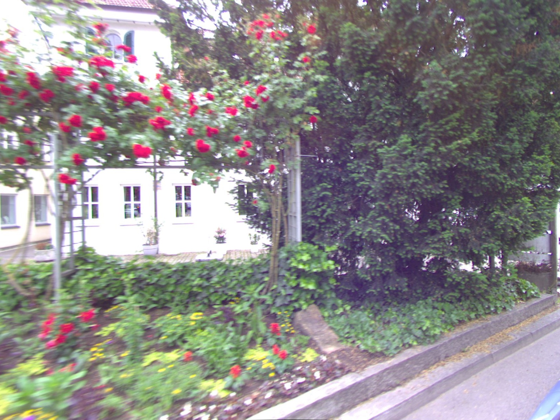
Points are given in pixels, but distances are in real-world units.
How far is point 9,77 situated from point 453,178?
4.47 meters

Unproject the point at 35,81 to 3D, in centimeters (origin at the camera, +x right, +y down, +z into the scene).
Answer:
(-212, -108, 309)

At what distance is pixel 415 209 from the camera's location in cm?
433

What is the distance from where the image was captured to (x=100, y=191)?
1188 centimetres

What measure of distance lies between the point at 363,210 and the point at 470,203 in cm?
124

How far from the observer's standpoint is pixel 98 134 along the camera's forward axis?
2.90 meters

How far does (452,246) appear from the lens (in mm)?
3667

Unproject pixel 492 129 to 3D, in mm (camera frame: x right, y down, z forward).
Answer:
(2072, -752, 3296)

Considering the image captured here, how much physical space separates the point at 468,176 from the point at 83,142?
3.79 m

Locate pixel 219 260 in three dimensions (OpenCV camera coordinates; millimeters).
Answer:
(-1811, 1479, 10705)

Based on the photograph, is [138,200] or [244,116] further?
[138,200]

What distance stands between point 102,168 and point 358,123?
2.87m

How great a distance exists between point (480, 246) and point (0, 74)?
4824 mm

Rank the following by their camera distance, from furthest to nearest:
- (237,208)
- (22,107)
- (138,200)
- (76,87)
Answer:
(138,200)
(237,208)
(22,107)
(76,87)

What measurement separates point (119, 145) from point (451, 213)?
3.71 metres

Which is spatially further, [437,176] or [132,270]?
[132,270]

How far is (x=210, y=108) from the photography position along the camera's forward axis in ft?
10.6

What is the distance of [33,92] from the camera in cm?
331

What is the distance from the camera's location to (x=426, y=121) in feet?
10.9

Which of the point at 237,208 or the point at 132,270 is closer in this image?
the point at 237,208

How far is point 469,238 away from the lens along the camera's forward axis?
386cm

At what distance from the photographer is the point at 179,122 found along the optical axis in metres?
3.34

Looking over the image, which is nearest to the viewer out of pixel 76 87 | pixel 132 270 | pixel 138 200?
pixel 76 87
